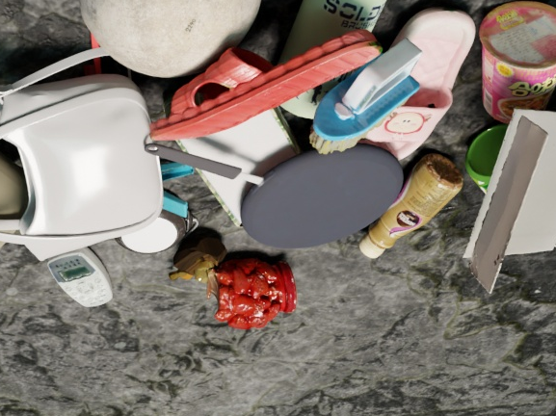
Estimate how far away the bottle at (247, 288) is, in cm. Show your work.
Edge pixels: (208, 282), (294, 282)
True span parallel to the image plane: about 11.4 cm
Span in pixels = 294 - 208 = 86 px
Focal length: about 880 px
Distance from the camera = focal length * true span / span in pixels = 880 * 11.4 / 86 = 116.7 cm
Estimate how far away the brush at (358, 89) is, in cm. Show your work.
Edge pixels: (311, 144), (421, 50)
True span parallel to the image plane: about 14.3 cm
Span in pixels = sqrt((421 - 311)^2 + (144 - 50)^2) = 145 px
Distance from the camera = focal length * true span / span in pixels = 880 * 14.3 / 145 = 86.8 cm
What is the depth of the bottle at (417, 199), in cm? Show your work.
Edge pixels: (452, 162), (362, 254)
True span parallel to the image plane: about 16.2 cm
Span in pixels = sqrt((452 - 362)^2 + (254 - 162)^2) = 129 px
Distance from the camera = focal length * true span / span in pixels = 880 * 16.2 / 129 = 110.5 cm
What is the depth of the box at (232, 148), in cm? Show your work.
Edge pixels: (179, 140), (242, 224)
True span parallel to the image plane: about 12.0 cm
Span in pixels = sqrt((242 - 179)^2 + (224 - 140)^2) = 105 px
Distance from the camera = focal length * true span / span in pixels = 880 * 12.0 / 105 = 100.6 cm
